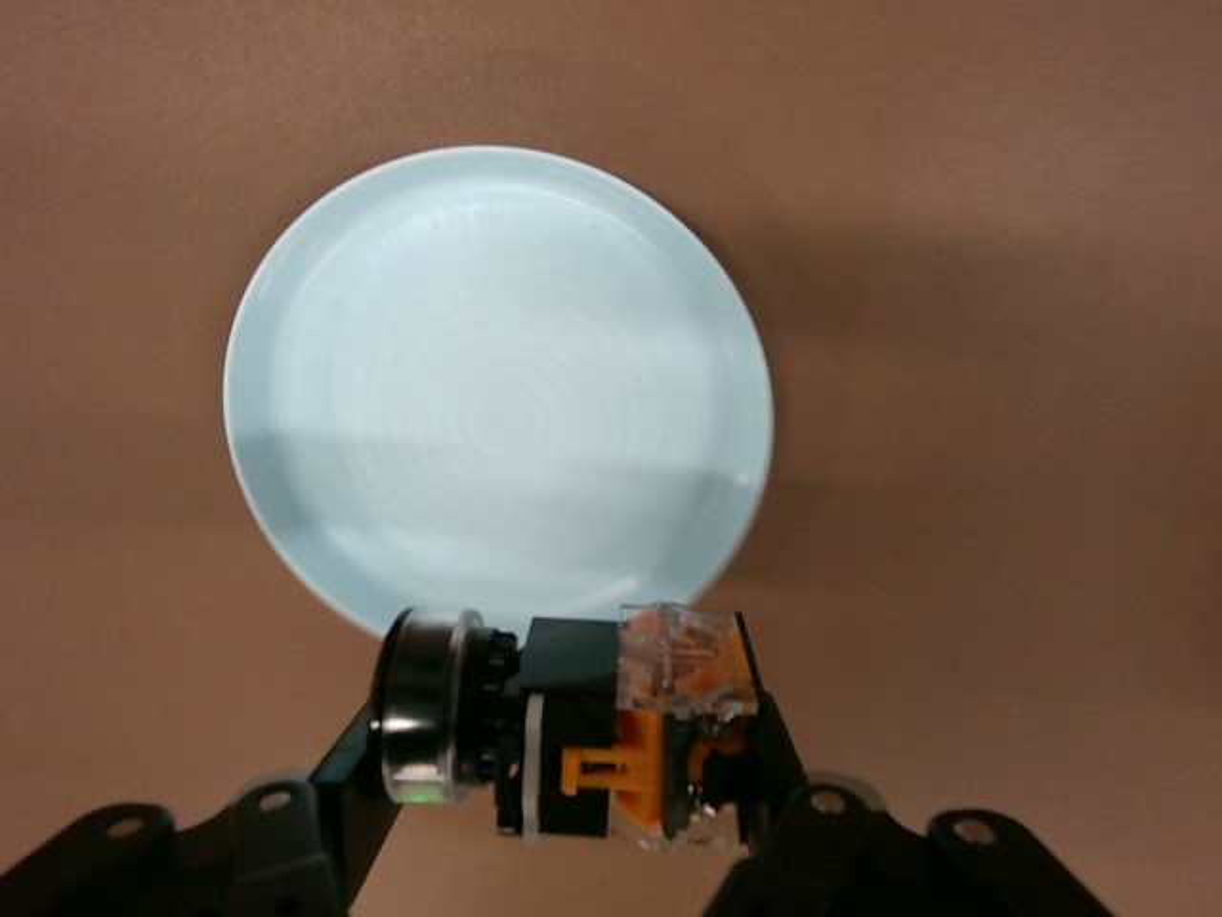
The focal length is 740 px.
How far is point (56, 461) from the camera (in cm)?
27.1
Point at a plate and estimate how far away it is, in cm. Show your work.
Position in the image: (499, 392)
Edges: (224, 393), (768, 385)
Apparent span = √((768 − 224)² + (393 − 385)²) = 544 px
Actual span ≈ 18.1 cm
Distance = focal length × actual span / apparent span = 740 × 18.1 / 544 = 24.6 cm
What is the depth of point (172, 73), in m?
0.226
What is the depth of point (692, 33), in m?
0.224
